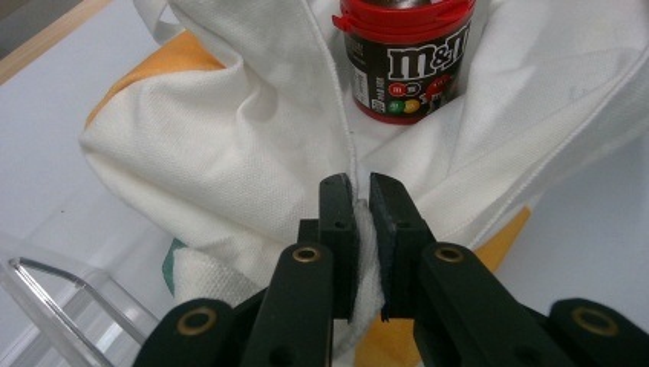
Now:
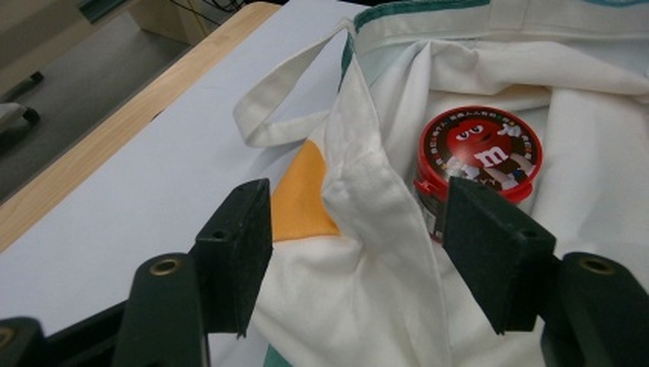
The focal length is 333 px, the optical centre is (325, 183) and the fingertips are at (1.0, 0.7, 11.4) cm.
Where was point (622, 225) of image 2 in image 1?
[574, 37]
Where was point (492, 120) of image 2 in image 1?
out of view
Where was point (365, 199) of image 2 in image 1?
out of view
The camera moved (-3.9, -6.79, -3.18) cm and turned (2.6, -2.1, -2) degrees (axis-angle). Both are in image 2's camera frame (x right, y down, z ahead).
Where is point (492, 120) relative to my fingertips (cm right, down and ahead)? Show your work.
In image 1: out of view, so can't triangulate
Estimated depth ≈ 19.0 cm
Right of the camera = (x - centre x) × depth / focal length = (492 - 325) × 19.0 / 333 = 9.5 cm
Down from the camera = (y - centre y) × depth / focal length = (120 - 183) × 19.0 / 333 = -3.6 cm
From the fingertips = (right, down, depth) - fingertips = (9.5, -3.6, 19.0) - (1.0, 0.7, 11.4) = (8.5, -4.3, 7.6) cm
Is that point where the fingertips would close? no
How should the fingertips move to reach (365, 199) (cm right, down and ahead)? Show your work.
In image 1: out of view, so can't triangulate
Estimated depth ≈ 13.8 cm
Right of the camera = (x - centre x) × depth / focal length = (365 - 325) × 13.8 / 333 = 1.7 cm
Down from the camera = (y - centre y) × depth / focal length = (199 - 183) × 13.8 / 333 = 0.7 cm
From the fingertips = (right, down, depth) - fingertips = (1.7, 0.7, 13.8) - (1.0, 0.7, 11.4) = (0.7, 0.0, 2.4) cm
Is that point where the fingertips would close? no
